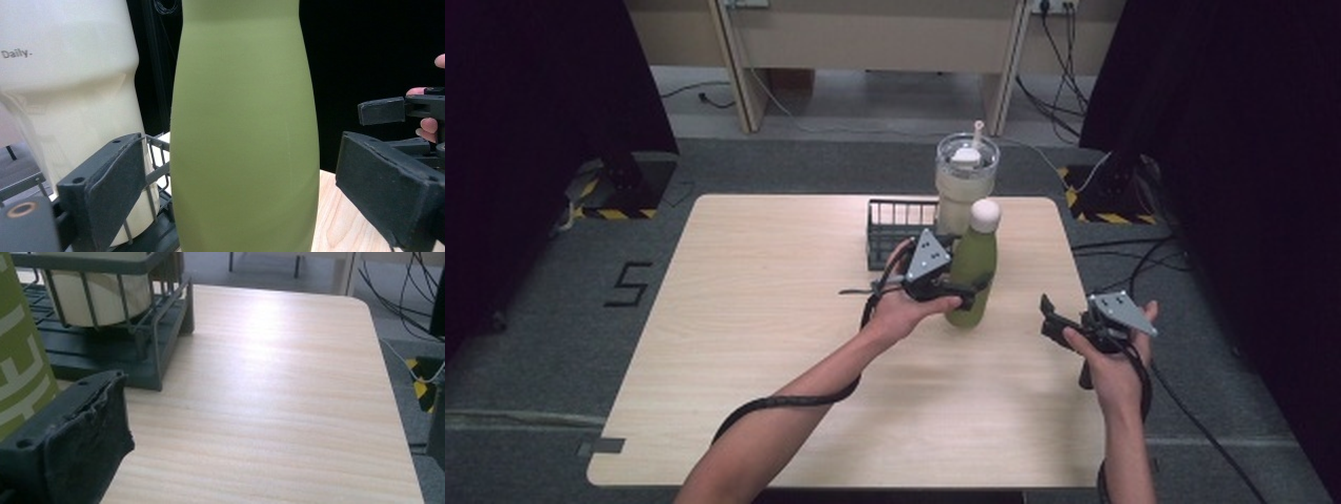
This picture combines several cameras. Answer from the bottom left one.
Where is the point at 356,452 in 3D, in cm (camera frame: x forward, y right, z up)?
(23.1, 8.9, -5.0)

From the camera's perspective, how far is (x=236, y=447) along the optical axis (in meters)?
0.238

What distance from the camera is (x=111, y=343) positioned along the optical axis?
0.304 m

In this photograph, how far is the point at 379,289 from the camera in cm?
188.2

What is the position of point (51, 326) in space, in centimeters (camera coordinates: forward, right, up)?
(31.9, -15.1, 4.6)

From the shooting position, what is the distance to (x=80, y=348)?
0.302 meters

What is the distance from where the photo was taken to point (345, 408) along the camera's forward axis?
0.266 meters

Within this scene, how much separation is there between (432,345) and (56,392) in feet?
5.572

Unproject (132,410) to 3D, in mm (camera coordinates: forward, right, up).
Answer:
(269, -67, -24)

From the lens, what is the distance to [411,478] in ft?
0.702

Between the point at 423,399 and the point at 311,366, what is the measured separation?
3.774ft

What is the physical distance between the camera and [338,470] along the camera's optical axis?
8.67 inches

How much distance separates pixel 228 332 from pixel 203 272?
196.4 cm

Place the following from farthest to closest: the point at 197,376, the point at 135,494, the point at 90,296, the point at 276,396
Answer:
the point at 197,376 > the point at 276,396 > the point at 90,296 > the point at 135,494

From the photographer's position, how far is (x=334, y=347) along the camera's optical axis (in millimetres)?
338

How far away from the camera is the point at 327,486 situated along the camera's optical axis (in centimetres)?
21.1

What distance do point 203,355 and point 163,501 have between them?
0.153 m

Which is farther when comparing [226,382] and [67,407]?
[226,382]

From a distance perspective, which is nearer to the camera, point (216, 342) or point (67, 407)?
point (67, 407)

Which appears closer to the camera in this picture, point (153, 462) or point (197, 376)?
point (153, 462)

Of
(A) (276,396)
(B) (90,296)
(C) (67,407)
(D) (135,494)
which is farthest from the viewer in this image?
(A) (276,396)

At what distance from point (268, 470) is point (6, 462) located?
0.178 meters
